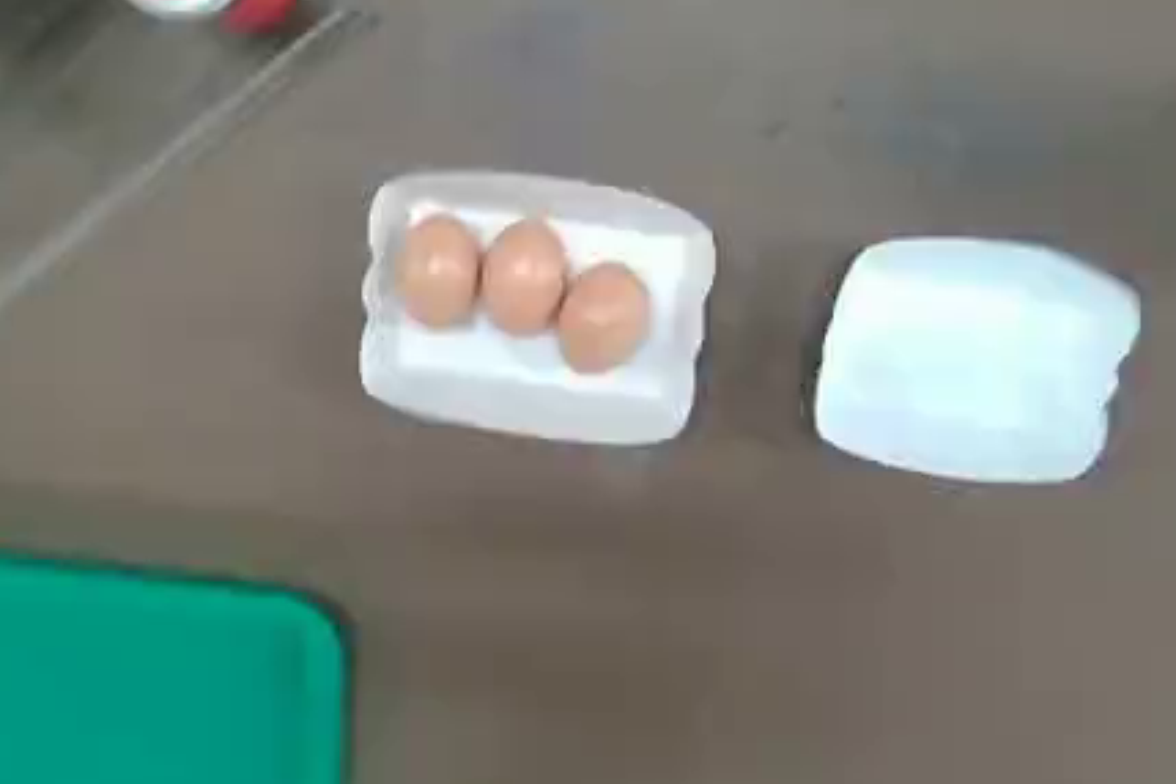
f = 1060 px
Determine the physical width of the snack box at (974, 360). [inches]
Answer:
6 inches
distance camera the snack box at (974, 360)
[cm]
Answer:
55 centimetres
